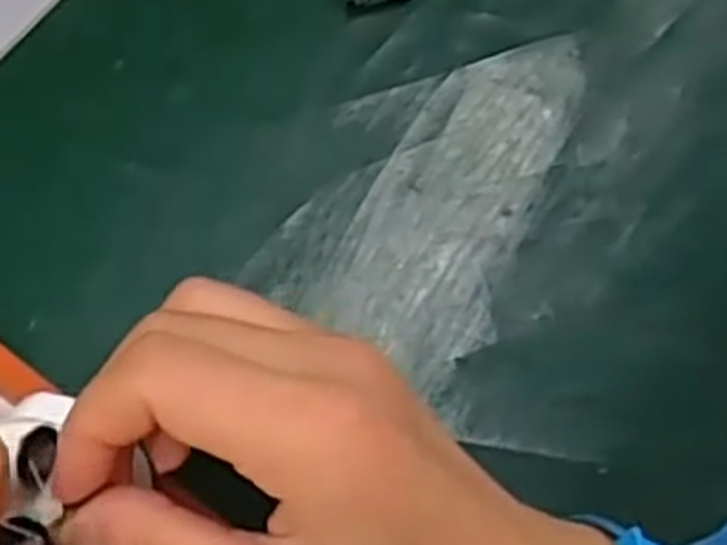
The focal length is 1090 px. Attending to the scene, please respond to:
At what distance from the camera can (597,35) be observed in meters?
0.423

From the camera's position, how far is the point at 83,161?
376mm

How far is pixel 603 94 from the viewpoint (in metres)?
0.410

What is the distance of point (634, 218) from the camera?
39.4cm

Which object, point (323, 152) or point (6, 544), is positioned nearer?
point (6, 544)

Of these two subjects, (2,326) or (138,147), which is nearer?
(2,326)

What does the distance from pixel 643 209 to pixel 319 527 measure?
195mm

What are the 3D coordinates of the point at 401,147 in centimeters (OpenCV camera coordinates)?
(1.3, -4.5, 39.0)

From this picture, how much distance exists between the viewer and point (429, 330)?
14.30 inches

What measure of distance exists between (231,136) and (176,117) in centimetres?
2.1

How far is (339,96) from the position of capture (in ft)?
1.308

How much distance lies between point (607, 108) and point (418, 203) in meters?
0.081

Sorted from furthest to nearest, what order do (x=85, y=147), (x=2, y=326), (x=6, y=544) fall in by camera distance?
(x=85, y=147) → (x=2, y=326) → (x=6, y=544)

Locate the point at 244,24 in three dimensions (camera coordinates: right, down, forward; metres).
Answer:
(-0.046, -0.095, 0.408)

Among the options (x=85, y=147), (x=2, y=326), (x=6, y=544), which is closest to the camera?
(x=6, y=544)

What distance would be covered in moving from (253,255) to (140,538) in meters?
0.125

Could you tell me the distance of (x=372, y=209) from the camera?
0.380m

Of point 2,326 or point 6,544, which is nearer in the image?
point 6,544

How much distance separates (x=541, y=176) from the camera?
0.390m

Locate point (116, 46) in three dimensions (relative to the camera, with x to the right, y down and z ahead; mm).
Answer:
(-94, -86, 399)

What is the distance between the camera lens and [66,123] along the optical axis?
38.2cm

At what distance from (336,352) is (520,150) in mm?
153

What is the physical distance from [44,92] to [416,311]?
15.7 cm
